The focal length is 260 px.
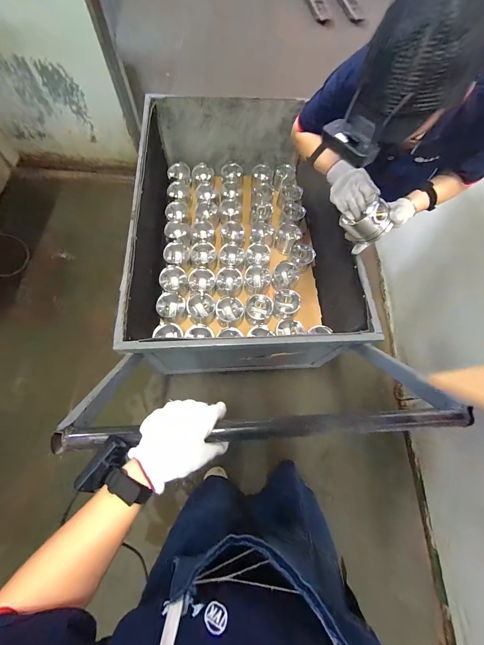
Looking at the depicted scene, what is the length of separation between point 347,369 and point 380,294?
566 mm

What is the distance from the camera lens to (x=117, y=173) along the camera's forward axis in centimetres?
182.4

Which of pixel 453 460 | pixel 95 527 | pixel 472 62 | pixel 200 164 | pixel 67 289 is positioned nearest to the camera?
pixel 95 527

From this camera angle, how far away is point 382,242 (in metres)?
1.52

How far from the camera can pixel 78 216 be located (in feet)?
6.23

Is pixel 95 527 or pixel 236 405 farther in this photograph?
pixel 236 405

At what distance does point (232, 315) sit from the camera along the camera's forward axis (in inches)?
42.73

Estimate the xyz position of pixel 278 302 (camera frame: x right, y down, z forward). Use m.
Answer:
(0.154, -0.086, 1.089)

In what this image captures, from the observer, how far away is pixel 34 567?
29.1 cm

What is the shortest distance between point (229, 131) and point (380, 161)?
82.0cm

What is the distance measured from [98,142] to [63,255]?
2.466 ft

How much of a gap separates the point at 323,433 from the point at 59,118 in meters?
2.35

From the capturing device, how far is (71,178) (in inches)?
70.73

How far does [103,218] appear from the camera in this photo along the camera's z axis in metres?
1.94

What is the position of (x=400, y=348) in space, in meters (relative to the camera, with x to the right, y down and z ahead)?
(0.859, 0.139, 1.398)

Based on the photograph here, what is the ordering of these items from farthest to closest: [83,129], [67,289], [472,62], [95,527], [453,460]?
[67,289] → [83,129] → [453,460] → [472,62] → [95,527]

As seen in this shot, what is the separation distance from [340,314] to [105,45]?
5.432 feet

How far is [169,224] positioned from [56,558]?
114.4cm

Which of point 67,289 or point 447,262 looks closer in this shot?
point 447,262

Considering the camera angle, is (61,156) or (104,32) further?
(61,156)

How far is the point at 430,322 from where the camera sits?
1202mm

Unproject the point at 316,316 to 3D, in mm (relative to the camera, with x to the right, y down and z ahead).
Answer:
(327, -30, 1136)

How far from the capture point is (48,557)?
0.978 ft
